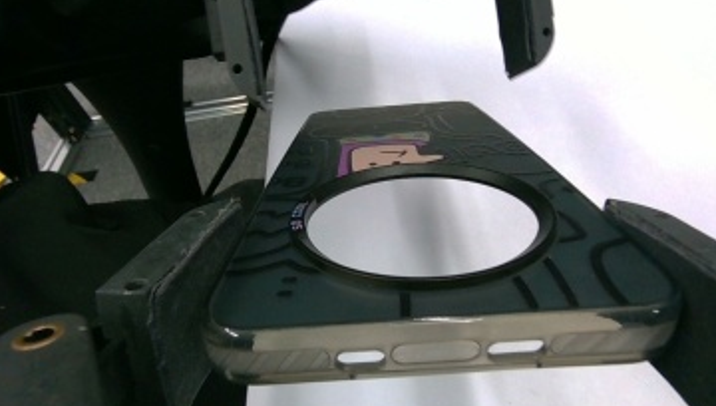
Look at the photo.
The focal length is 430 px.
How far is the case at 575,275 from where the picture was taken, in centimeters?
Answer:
About 7.4 cm from the camera.
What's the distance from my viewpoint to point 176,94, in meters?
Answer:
0.429 m.
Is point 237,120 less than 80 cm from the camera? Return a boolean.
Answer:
False
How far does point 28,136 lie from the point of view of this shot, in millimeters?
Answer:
I'd estimate 1161 mm.
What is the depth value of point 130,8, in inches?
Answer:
Estimated at 12.8 in.
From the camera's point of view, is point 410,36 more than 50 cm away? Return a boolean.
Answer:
False
